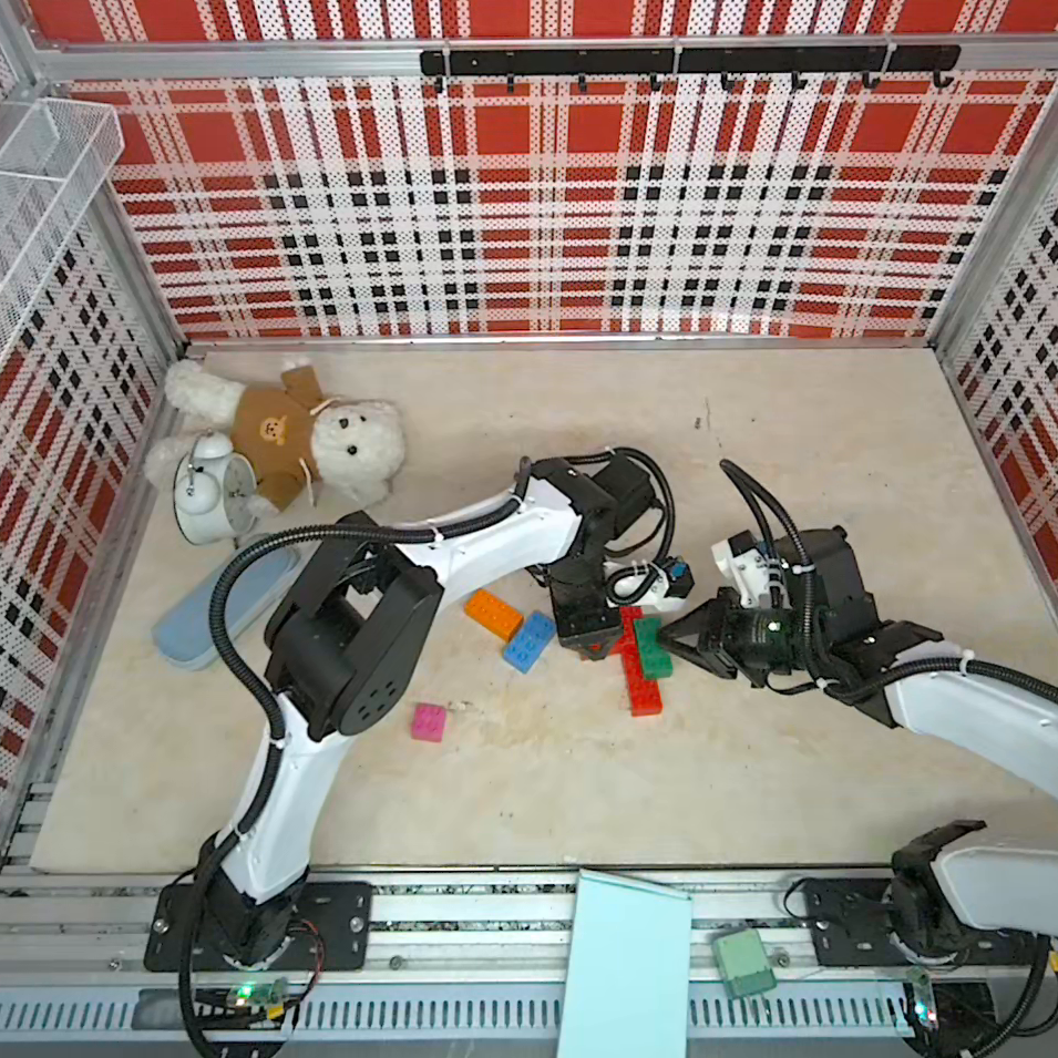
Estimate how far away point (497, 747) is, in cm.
85.8
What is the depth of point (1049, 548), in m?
1.032
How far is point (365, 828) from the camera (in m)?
0.812
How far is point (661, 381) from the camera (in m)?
1.195
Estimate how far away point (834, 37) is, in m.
0.916
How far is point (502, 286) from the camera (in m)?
1.233
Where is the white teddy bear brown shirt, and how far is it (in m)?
(301, 442), 1.021 m
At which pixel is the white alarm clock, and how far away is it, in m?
(215, 496), 0.931 m
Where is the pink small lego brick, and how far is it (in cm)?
(430, 722), 85.8 cm
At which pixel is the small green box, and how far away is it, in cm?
(743, 963), 71.3 cm
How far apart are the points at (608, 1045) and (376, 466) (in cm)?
64.0
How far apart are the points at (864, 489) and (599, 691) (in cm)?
46.2
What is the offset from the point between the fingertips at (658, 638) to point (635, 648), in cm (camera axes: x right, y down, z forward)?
-2.0, 2.1, 3.7
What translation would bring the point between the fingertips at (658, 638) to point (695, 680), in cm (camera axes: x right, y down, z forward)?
4.8, 5.9, 4.6
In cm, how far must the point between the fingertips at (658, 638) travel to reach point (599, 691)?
9.7
